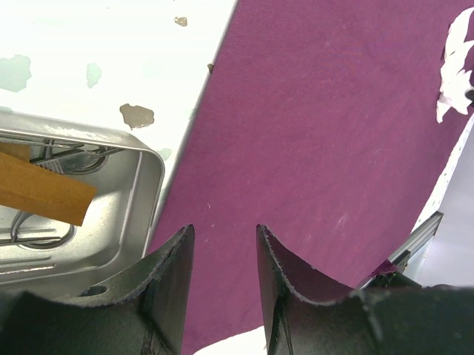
[request] What is the current distance between the fingertips and the metal tray at (112, 239)?
[reply] 7.7 centimeters.
[request] Left or right: which way must the jaws travel to line up with the purple cloth at (318, 143)?
[reply] Right.
